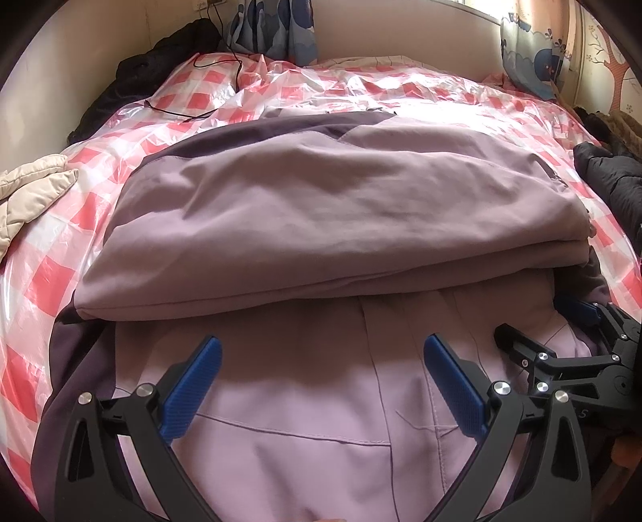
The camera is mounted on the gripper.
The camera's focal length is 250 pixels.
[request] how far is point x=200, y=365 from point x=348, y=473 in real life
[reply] 8.1 cm
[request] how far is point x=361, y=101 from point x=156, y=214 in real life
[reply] 52.5 cm
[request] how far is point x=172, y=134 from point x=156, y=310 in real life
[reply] 46.4 cm
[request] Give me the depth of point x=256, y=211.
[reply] 11.8 cm
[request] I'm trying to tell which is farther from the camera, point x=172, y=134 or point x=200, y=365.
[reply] Point x=172, y=134
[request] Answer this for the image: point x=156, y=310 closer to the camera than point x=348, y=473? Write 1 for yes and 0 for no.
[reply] 0
